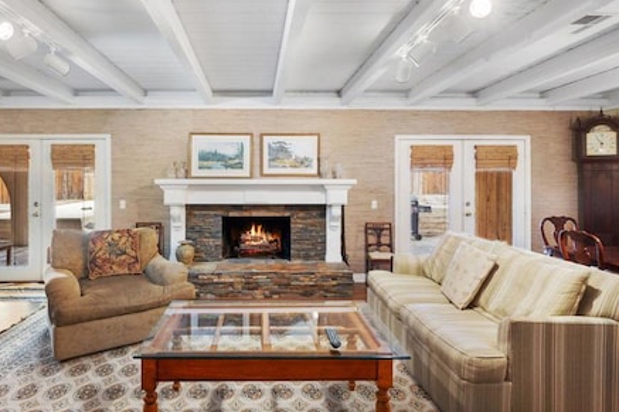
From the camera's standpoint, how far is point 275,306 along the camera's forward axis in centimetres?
331

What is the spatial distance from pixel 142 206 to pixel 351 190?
280 centimetres

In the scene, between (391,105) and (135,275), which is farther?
(391,105)

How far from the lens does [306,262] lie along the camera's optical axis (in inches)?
237

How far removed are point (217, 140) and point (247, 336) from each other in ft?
12.5

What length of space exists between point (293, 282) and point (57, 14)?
3669 mm

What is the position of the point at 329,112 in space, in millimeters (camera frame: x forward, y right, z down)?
(6148, 244, -1232)

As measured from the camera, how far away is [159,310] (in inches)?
143

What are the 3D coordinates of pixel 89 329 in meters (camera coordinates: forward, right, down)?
(3.28, -1.64, 0.92)

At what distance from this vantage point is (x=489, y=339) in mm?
2680

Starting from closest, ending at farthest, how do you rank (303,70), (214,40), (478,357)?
(478,357)
(214,40)
(303,70)

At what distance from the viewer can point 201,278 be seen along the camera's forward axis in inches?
211

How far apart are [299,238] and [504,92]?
2.97 m

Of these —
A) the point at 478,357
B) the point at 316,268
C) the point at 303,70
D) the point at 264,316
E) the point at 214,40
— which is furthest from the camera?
the point at 316,268

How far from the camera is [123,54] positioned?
407 centimetres

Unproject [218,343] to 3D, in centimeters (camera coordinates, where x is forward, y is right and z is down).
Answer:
(246, -50, 75)

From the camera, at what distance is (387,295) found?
3.72 meters

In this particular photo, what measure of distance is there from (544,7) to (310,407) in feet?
9.71

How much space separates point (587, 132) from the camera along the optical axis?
6.31 metres

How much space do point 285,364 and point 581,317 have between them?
1.55m

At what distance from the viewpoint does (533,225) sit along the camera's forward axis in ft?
21.3

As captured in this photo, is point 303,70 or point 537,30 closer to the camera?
point 537,30
